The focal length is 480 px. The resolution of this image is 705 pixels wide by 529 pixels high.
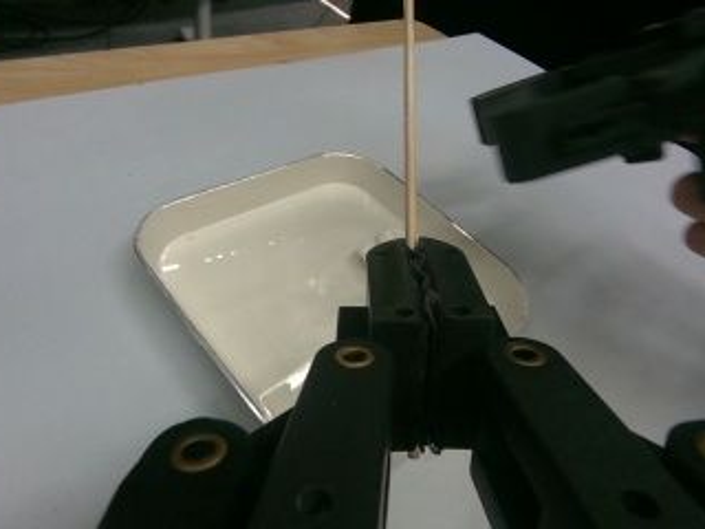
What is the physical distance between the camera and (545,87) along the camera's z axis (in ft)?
0.671

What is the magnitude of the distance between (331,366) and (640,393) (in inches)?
8.82

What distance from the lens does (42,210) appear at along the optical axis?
23.7cm

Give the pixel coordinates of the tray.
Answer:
[159, 261]

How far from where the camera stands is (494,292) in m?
0.249

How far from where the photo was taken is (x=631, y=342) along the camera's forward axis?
0.836 feet

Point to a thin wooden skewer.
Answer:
[408,109]

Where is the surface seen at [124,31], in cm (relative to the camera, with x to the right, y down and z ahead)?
(-78.7, -80.3, 165.2)

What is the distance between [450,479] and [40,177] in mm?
249

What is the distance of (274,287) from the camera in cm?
23.0

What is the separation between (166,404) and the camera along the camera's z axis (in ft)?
0.600

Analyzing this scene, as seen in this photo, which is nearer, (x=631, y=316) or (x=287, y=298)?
(x=287, y=298)

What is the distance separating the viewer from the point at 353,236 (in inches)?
10.45

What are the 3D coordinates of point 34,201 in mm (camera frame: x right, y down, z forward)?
(-159, -31, 240)

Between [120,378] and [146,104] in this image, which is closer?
[120,378]

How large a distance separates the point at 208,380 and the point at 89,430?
0.044 m

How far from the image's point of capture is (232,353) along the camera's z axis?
201 mm

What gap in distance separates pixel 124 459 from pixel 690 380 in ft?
0.883

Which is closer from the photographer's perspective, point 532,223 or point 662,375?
point 662,375
